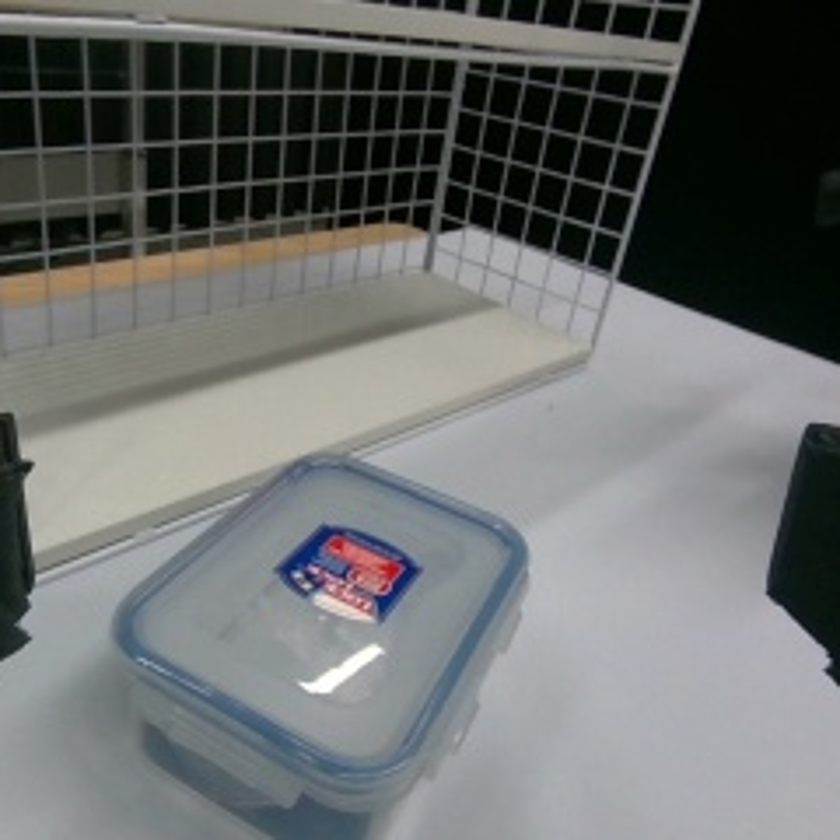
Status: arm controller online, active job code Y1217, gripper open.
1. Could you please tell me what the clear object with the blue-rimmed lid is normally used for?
Storing food
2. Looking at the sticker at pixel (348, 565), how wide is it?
3.4 centimetres
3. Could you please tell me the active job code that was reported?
Y1217
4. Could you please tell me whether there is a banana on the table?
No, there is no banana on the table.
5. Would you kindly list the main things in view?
Lidded plastic container, white wire-grid shelf, white table surface, black gripper fingers
